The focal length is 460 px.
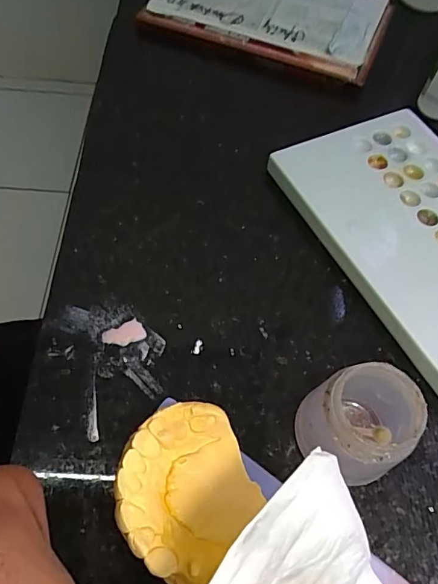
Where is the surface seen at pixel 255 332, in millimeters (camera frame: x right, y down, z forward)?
(16, 18, 206)

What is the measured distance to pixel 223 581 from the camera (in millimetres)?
103

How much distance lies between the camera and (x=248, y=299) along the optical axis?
8.39 inches

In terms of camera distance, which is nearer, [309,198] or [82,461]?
[82,461]

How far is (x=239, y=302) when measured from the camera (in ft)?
0.70

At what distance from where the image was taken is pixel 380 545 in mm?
166

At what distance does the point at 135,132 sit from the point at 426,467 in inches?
8.57

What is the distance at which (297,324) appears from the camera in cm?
20.8

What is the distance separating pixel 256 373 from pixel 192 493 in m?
0.06

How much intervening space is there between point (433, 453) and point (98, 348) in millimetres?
144

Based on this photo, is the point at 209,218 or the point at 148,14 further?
the point at 148,14

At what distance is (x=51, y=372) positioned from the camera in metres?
0.19

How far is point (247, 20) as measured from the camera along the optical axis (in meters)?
0.30

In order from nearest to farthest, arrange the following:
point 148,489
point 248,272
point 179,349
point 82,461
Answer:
point 148,489
point 82,461
point 179,349
point 248,272

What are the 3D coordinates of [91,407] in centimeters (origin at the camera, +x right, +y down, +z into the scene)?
(-5.2, 4.7, 18.2)

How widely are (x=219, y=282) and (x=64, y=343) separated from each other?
0.247ft

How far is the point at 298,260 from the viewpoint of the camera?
0.748 feet

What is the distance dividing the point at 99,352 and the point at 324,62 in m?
0.23

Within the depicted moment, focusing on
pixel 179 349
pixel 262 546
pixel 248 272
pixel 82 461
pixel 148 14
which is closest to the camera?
pixel 262 546

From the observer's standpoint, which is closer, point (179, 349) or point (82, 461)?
point (82, 461)

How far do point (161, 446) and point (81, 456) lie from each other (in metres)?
0.04

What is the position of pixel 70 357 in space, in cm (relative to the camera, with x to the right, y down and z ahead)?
(-6.3, 2.8, 19.3)

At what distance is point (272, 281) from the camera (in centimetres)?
21.8
